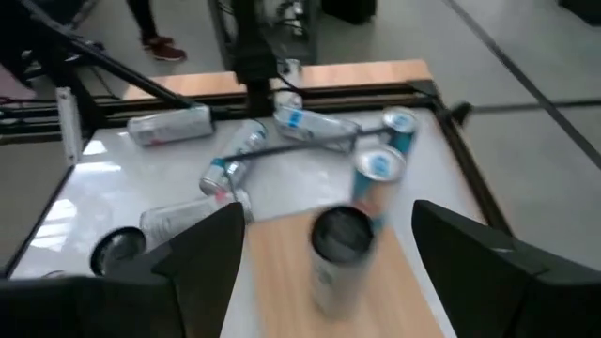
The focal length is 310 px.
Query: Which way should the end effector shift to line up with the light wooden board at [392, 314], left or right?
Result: right
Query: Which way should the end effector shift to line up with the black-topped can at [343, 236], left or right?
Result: right
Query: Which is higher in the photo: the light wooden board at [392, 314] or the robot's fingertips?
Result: the robot's fingertips
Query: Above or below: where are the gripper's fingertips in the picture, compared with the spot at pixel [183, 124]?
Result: below
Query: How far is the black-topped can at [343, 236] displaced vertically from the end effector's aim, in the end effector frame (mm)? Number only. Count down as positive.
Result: 84
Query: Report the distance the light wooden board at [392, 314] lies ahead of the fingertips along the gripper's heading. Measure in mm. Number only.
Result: 172
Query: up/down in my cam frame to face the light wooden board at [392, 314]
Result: down
